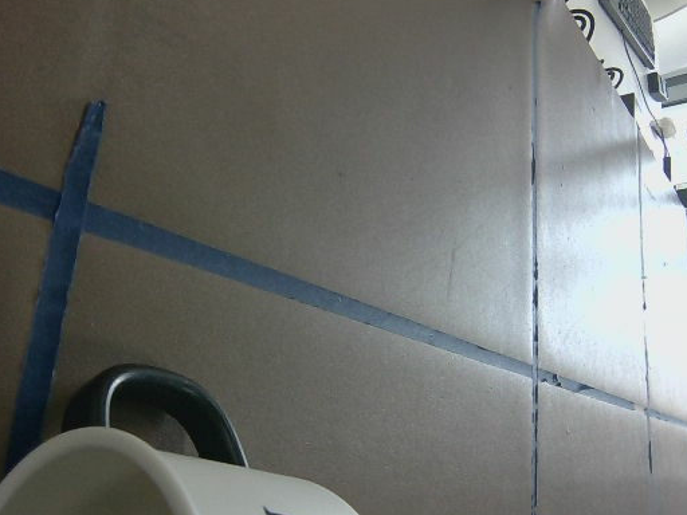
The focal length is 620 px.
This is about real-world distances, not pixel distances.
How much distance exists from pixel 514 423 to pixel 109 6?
0.377 meters

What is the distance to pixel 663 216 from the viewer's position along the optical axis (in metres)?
0.953

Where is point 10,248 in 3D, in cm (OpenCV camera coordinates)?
(-9.7, -0.3, 17.8)

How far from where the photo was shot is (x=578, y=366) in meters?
0.581

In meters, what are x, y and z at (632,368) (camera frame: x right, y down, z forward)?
(0.334, 0.129, 0.733)

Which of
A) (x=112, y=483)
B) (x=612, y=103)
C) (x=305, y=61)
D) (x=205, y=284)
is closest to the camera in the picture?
(x=112, y=483)

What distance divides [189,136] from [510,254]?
1.006 feet

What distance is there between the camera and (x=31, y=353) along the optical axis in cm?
18.0

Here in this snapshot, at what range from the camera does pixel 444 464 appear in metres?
0.369

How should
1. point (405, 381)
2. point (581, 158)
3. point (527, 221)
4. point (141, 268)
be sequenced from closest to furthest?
point (141, 268) < point (405, 381) < point (527, 221) < point (581, 158)

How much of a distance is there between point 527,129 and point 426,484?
1.039 ft

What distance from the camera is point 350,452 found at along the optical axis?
0.298 meters

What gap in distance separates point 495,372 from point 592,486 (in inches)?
9.12

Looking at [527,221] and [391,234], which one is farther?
[527,221]

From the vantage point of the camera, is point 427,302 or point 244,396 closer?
point 244,396

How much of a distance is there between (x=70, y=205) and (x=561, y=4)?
589 millimetres

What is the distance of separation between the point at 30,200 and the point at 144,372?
2.54 inches

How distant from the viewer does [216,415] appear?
0.711 feet

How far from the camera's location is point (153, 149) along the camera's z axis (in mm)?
223

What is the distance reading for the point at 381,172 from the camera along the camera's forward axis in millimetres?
345

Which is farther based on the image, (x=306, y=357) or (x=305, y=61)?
(x=305, y=61)

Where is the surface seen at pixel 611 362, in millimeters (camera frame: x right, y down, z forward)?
(281, 111, 666)

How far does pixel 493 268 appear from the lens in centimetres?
44.9
